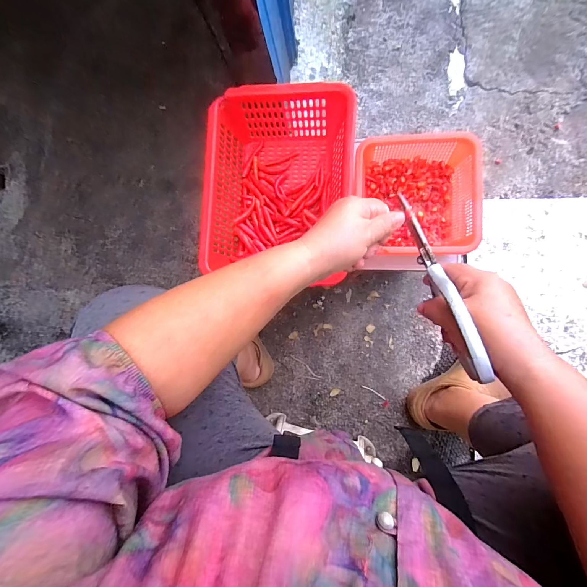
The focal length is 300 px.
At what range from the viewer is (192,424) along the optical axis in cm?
32.3

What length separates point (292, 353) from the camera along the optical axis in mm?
728

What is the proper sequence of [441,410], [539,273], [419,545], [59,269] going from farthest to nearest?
[59,269] > [539,273] > [441,410] > [419,545]

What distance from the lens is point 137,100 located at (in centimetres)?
82.5

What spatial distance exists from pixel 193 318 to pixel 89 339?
73mm

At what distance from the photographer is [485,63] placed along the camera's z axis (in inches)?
28.51

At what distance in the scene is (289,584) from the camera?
0.153 meters

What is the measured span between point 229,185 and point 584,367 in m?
0.807

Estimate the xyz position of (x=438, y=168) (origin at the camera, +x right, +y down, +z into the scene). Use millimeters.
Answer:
(231, -200, 487)

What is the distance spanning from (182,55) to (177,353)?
92.2cm

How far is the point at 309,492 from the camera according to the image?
195 millimetres

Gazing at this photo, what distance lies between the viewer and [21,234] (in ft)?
2.679

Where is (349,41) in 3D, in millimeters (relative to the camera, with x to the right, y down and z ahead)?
(139, -624, 753)

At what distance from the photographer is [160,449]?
0.762 ft

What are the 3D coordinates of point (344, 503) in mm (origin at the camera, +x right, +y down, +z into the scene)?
(34, 141, 205)

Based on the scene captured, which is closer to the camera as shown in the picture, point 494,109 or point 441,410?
point 441,410

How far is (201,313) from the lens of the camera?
243mm

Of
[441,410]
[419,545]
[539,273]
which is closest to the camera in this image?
[419,545]

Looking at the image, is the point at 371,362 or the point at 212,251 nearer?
the point at 212,251

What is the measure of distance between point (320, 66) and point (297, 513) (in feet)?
2.830

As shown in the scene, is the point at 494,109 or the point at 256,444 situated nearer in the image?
the point at 256,444

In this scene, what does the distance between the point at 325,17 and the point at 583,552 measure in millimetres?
992

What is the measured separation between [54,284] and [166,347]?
813 mm
